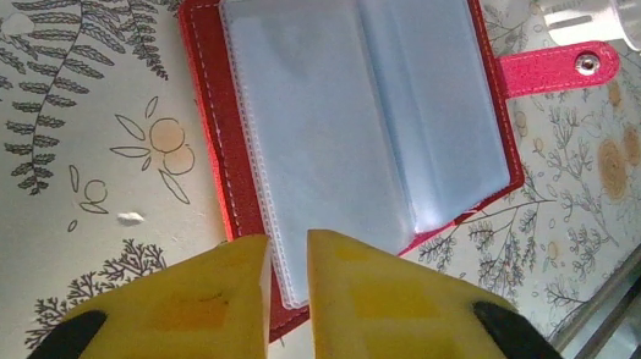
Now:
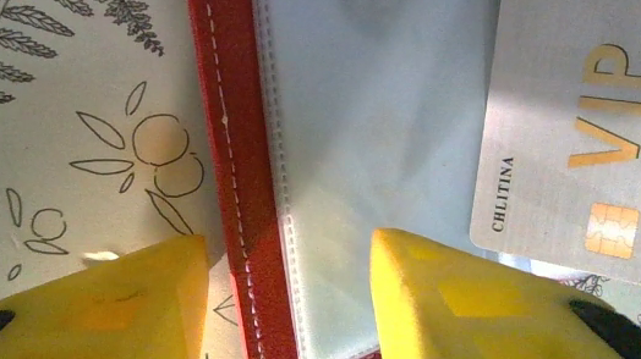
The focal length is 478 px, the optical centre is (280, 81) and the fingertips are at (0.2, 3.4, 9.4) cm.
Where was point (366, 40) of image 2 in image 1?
[296, 80]
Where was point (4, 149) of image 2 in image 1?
[69, 137]
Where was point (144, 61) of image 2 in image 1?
[157, 83]
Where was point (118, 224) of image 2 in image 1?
[140, 192]
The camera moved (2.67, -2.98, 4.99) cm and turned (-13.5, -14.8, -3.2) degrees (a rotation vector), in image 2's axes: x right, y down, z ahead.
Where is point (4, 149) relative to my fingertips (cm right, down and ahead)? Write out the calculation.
Same point in image 1: (69, 137)
Lens distortion: small
Without the rotation = (69, 137) rotated by (13.5, 14.8, 3.2) degrees = (205, 16)
Shift in x = 205 - 4 = 201 px
Pixels from centre = 205 - 280 = -75 px
Depth = (focal length * move right - pixels from centre * move ahead) / shift = (478 * 2.67 - (-75) * 4.99) / 201 = (1276.26 - (-374.25)) / 201 = 1650.51 / 201 = 8.2 cm
Right of the camera = (x - centre x) * depth / focal length = (4 - 280) * 8.2 / 478 = -4.7 cm
Down from the camera = (y - centre y) * depth / focal length = (149 - 81) * 8.2 / 478 = 1.2 cm
From the fingertips = (right, down, depth) - fingertips = (-4.7, 1.2, 8.2) - (0.2, 3.4, 9.4) = (-4.9, -2.2, -1.2) cm
Would the fingertips close on that exact spot? no
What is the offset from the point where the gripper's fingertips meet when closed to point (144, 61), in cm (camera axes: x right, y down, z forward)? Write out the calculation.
Same point in image 1: (157, 83)
Lens distortion: small
Without the rotation = (157, 83) rotated by (13.5, 14.8, 3.2) degrees = (285, -34)
Shift in x = 285 - 144 = 141 px
Pixels from centre = 285 - 280 = 5 px
Depth = (focal length * move right - pixels from centre * move ahead) / shift = (478 * 2.67 - 5 * 4.99) / 141 = (1276.26 - 24.95) / 141 = 1251.31 / 141 = 8.9 cm
Right of the camera = (x - centre x) * depth / focal length = (144 - 280) * 8.9 / 478 = -2.5 cm
Down from the camera = (y - centre y) * depth / focal length = (61 - 81) * 8.9 / 478 = -0.4 cm
From the fingertips = (right, down, depth) - fingertips = (-2.5, -0.4, 8.9) - (0.2, 3.4, 9.4) = (-2.7, -3.8, -0.5) cm
Would the fingertips close on that exact spot? no
